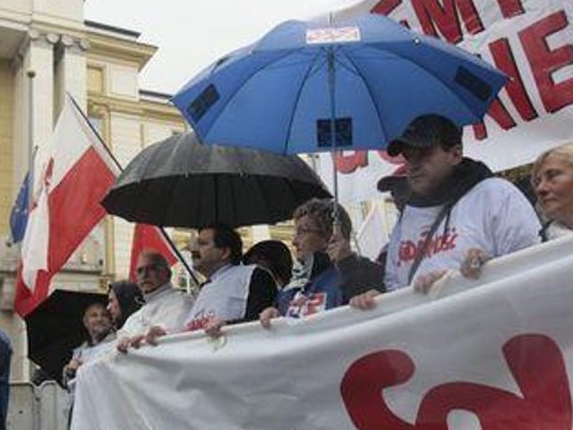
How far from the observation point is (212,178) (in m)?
5.50

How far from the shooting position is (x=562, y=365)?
90.1 inches

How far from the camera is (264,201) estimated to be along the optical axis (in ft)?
18.0

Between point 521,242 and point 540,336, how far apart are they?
0.57 meters

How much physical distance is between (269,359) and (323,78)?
1.83m

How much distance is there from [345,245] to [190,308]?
4.54 ft

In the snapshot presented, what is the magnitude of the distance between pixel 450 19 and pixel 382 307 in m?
2.57

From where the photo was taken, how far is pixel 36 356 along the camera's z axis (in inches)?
260

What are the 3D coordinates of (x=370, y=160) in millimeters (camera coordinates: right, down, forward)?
(592, -390, 5431)

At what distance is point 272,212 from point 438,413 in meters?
3.11

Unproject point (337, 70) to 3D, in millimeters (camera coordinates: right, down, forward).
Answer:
(276, -817, 4250)

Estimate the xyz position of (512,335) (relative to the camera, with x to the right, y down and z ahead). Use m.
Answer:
(0.70, 0.38, 2.39)

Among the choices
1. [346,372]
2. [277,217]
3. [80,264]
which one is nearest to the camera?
[346,372]

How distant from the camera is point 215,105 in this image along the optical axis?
403 cm

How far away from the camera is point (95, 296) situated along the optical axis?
5984 mm

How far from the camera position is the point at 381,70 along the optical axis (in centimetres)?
403

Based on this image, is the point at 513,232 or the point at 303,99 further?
the point at 303,99

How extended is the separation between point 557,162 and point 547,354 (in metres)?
0.96

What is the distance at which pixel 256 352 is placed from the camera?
3140mm

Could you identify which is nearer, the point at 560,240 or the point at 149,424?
the point at 560,240

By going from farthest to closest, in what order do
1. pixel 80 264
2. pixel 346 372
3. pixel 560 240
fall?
pixel 80 264 > pixel 346 372 > pixel 560 240

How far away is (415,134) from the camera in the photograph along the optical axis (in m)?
3.13

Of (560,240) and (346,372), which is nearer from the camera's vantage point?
(560,240)
